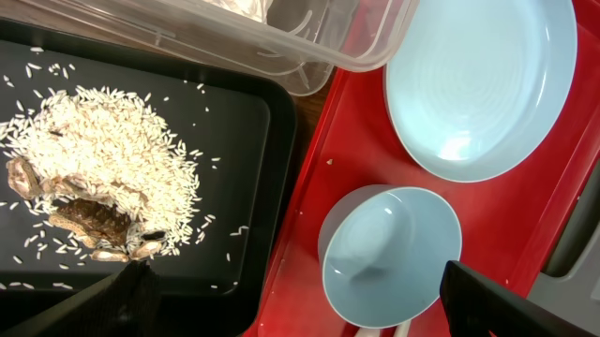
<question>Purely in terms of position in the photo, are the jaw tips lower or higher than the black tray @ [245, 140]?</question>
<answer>lower</answer>
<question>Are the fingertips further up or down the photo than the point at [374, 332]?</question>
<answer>up</answer>
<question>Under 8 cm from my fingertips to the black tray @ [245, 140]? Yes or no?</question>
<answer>no</answer>
